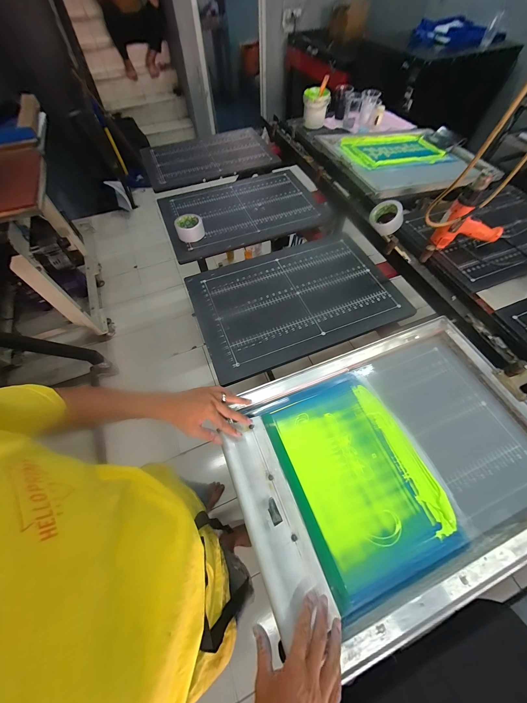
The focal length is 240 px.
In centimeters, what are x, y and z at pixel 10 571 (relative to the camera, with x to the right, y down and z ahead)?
(-17.0, 14.8, 16.5)

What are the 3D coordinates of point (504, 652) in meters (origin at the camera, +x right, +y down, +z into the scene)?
(0.373, 0.465, 0.379)

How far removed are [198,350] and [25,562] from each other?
1.368 meters

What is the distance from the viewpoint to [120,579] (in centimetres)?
22.9

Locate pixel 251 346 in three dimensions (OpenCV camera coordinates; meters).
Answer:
(-0.032, -0.013, 0.656)

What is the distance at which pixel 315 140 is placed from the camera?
1011 mm

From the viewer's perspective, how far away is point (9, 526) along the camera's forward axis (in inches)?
6.97

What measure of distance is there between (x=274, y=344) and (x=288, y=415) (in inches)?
7.55

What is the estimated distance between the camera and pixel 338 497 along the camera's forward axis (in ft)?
1.590

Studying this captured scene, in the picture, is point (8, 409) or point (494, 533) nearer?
point (8, 409)

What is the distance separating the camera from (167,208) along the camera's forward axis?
0.920 metres

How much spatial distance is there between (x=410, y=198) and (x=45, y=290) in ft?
5.212

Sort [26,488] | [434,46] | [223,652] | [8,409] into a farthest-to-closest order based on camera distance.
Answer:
[434,46] > [223,652] > [8,409] > [26,488]

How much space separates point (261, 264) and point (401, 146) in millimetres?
932

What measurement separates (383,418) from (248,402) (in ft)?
1.027

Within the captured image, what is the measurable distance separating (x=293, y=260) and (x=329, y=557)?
76.1cm

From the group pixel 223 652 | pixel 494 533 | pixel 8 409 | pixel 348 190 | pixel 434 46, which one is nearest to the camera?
pixel 8 409

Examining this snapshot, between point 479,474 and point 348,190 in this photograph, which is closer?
point 479,474

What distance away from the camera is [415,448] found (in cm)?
52.2

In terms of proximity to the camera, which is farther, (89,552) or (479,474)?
(479,474)

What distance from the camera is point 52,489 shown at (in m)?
0.217

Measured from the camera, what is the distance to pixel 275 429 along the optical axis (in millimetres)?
552

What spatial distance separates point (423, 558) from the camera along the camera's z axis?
437 mm
